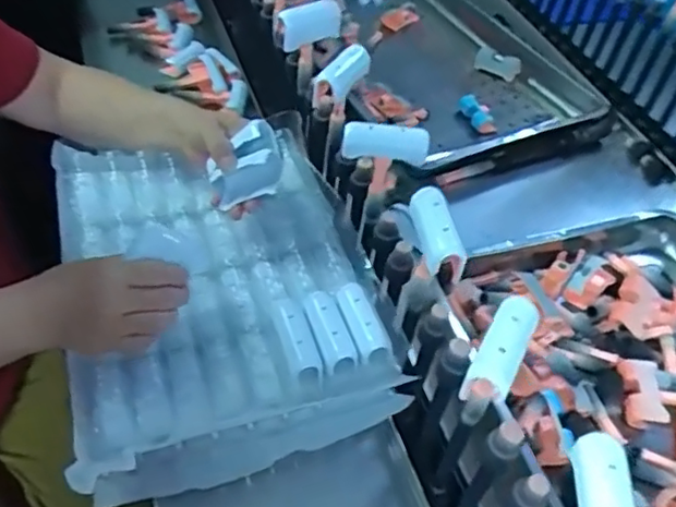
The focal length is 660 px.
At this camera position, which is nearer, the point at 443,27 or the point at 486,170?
the point at 486,170

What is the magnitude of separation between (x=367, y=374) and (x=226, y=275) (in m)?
0.168

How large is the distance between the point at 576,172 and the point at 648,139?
0.296 metres

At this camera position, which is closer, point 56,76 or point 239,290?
point 239,290

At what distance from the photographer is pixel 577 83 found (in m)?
1.193

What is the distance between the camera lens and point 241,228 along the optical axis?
0.668 meters

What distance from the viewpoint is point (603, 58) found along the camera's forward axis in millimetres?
1134

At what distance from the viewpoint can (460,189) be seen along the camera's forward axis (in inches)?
38.38

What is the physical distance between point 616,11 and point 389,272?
29.35 inches

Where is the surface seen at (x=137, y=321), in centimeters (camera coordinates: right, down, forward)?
(-16.0, 5.4, 53.1)

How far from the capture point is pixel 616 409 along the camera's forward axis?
723 millimetres

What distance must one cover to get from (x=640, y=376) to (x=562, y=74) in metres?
0.690

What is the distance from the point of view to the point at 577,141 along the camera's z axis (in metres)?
1.026

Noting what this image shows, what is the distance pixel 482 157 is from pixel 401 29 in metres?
0.388

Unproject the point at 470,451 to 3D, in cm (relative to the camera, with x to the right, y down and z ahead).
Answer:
(11.5, 17.3, 58.3)

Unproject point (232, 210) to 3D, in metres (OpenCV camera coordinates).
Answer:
(-0.105, -0.042, 0.659)

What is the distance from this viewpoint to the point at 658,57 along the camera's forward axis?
1021 millimetres

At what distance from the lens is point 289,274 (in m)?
0.635

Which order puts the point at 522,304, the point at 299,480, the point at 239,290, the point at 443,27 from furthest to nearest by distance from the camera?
the point at 443,27 > the point at 299,480 > the point at 239,290 > the point at 522,304

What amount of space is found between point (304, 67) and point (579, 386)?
0.482 meters

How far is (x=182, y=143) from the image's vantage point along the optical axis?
0.700m

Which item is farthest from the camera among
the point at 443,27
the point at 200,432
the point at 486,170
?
the point at 443,27

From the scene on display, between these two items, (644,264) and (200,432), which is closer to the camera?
(200,432)
